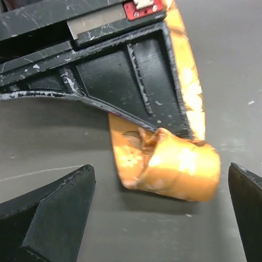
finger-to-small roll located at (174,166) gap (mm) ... 21
